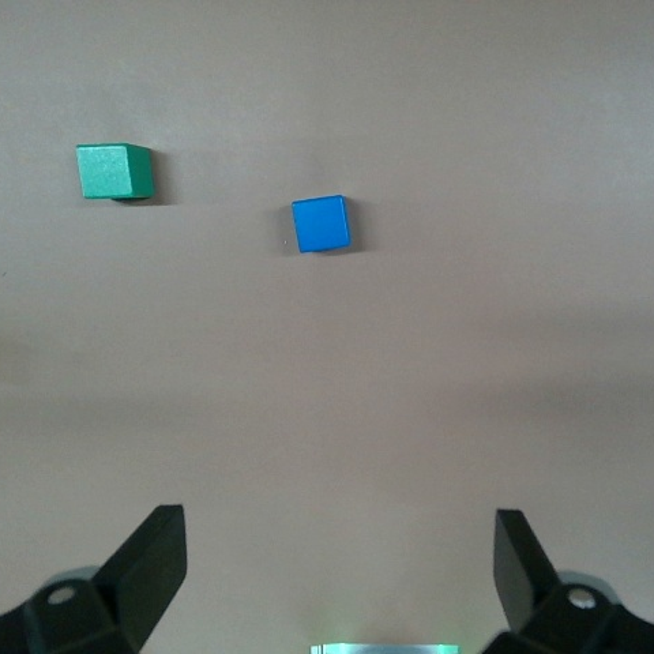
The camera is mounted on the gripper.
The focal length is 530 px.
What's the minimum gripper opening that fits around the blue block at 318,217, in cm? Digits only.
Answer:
4.8
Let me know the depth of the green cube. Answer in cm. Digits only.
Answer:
49.4
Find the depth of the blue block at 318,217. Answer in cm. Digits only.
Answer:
50.4
